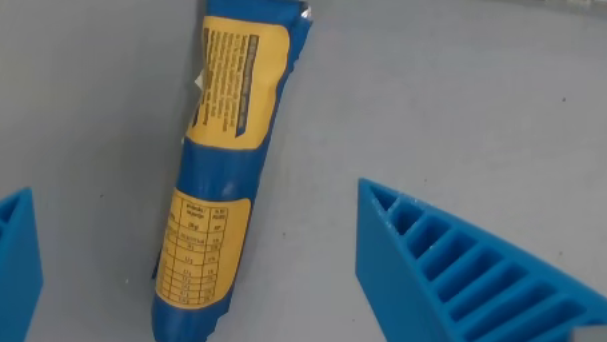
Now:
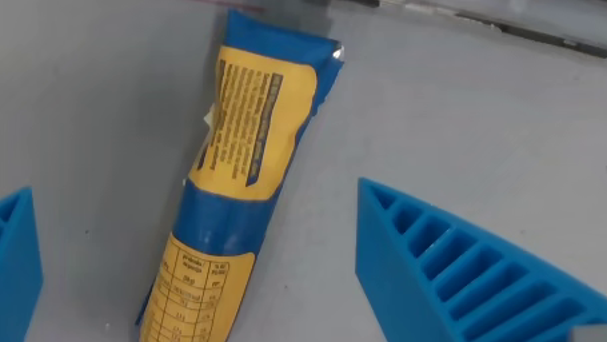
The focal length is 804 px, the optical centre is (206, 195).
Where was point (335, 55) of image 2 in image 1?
[303, 15]
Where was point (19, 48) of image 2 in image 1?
[30, 35]
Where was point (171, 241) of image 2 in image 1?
[175, 194]
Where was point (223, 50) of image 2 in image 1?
[206, 19]
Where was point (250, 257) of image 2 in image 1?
[246, 202]
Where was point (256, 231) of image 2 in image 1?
[250, 178]
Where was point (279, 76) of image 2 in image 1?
[256, 37]
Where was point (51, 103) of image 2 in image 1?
[61, 81]
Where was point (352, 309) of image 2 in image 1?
[346, 250]
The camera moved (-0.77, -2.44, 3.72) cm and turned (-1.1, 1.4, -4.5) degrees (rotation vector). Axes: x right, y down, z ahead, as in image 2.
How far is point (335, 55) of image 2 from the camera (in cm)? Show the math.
Same point in image 1: (303, 15)
Lens distortion: small
Corrected for the turn = (303, 15) rotated by (1.1, -1.4, 4.5) degrees = (298, 7)
Parallax in y = 7 − 55 = -48 px
Pixels from centre = 7 − 195 = -188 px
Depth = (focal length × move down − pixels from centre × move ahead) / parallax = (804 × (-2.44) − (-188) × 3.72) / (-48) = (-1961.76 − (-699.36)) / (-48) = -1262.4 / (-48) = 26.3 cm
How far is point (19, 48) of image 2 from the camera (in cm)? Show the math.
Same point in image 1: (30, 35)
Lens distortion: small
Corrected for the turn = (30, 35) rotated by (1.1, -1.4, 4.5) degrees = (22, 4)
Parallax in y = 4 − 48 = -44 px
Pixels from centre = 4 − 195 = -191 px
Depth = (focal length × move down − pixels from centre × move ahead) / parallax = (804 × (-2.44) − (-191) × 3.72) / (-44) = (-1961.76 − (-710.52)) / (-44) = -1251.24 / (-44) = 28.4 cm
